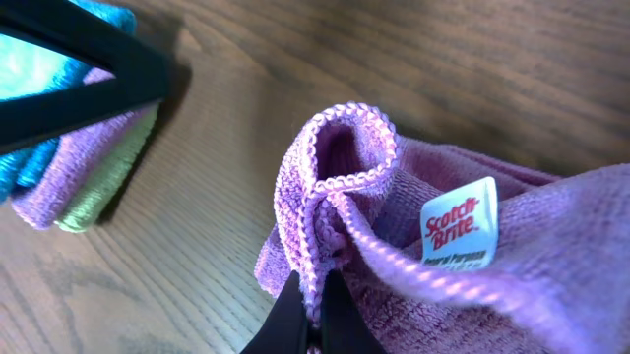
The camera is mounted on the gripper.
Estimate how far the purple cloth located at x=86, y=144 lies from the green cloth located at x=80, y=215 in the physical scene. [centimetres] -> 5.8
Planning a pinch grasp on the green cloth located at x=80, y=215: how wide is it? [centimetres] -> 2.0
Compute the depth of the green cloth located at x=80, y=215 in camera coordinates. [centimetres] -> 23.1
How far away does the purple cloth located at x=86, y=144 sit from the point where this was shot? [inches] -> 8.3
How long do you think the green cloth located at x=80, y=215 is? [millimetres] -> 110
